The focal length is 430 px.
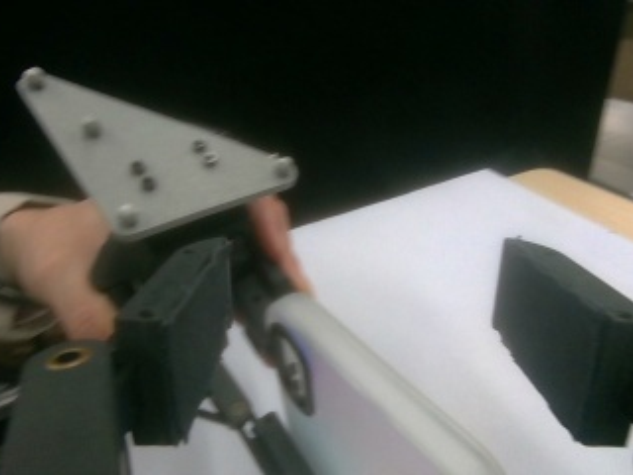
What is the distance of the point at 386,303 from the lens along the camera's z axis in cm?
38.3

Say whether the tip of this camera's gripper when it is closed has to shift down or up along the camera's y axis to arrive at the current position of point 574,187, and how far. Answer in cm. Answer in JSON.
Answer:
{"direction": "up", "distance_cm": 7.1}

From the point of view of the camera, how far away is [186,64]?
0.842 metres

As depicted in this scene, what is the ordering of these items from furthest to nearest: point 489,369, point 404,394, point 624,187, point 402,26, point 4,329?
point 624,187 → point 402,26 → point 489,369 → point 4,329 → point 404,394

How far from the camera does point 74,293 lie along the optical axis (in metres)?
0.171

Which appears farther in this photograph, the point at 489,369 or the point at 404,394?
the point at 489,369

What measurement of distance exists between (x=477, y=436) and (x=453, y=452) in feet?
0.720

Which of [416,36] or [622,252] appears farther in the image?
[416,36]

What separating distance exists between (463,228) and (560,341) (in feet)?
1.330

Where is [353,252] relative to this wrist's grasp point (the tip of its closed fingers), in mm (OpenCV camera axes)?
(28, 9, 348)

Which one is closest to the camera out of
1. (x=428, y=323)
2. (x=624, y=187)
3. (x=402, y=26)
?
(x=428, y=323)

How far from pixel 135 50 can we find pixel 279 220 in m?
0.738

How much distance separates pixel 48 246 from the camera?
0.612 ft

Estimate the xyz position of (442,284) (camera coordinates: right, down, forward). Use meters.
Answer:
(0.116, 0.043, 0.393)

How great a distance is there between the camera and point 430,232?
468mm

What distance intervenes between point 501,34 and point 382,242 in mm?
1104

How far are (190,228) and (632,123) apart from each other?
275.5 centimetres

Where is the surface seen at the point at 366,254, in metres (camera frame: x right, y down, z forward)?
(0.053, 0.018, 0.454)

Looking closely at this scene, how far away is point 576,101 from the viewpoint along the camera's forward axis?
122.2 centimetres

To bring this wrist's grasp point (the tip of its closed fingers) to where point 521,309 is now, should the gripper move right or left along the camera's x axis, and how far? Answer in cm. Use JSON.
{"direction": "right", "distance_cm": 3.2}

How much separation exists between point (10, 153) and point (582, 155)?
4.666 ft

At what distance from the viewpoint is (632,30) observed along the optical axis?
1.483 meters

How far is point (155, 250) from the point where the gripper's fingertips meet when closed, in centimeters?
8.4

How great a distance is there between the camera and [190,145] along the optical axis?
147 mm

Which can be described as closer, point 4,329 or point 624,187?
point 4,329

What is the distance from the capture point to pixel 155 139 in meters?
0.146

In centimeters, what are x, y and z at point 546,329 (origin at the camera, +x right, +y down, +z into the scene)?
(4.4, 1.8, 8.1)
